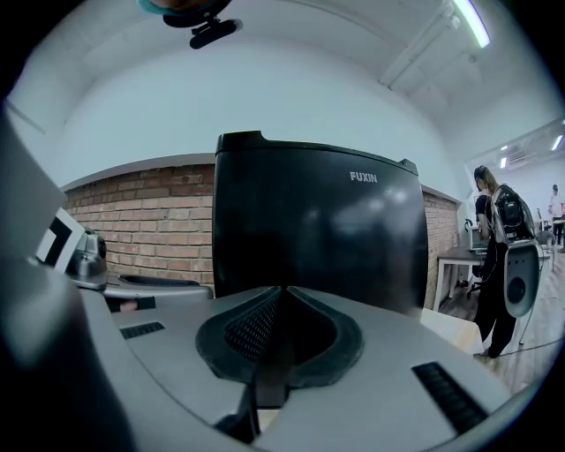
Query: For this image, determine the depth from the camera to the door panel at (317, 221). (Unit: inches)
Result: 6.2
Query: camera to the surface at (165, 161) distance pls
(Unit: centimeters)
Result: 46.8
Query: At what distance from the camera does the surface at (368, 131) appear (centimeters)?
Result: 69.8
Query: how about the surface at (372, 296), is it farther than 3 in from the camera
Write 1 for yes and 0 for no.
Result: 1
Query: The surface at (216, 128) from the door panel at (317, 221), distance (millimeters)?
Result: 634
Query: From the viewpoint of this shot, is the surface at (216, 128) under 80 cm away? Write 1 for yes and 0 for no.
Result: 1
